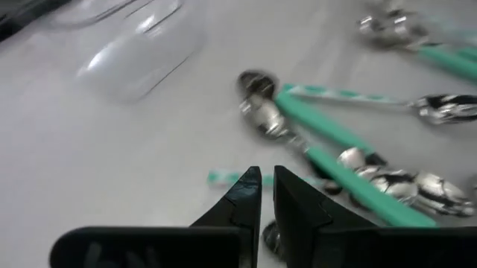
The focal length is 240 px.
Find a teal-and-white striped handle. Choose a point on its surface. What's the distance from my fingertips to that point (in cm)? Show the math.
Where the fingertips would meet: at (263, 178), depth: about 11.0 cm
Teal-and-white striped handle: at (311, 91), depth: about 26.5 cm
Forward = object depth - fingertip depth = 26.5 - 11.0 = 15.5 cm
Right of the fingertips: about 6.8 cm
Down from the fingertips: about -6.7 cm
Distance = sqrt(forward^2 + right^2 + down^2) = sqrt(15.5^2 + 6.8^2 + (-6.7)^2) = 18.2 cm
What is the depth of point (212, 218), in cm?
6.1
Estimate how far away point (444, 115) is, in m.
0.240
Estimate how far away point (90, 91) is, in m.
0.276
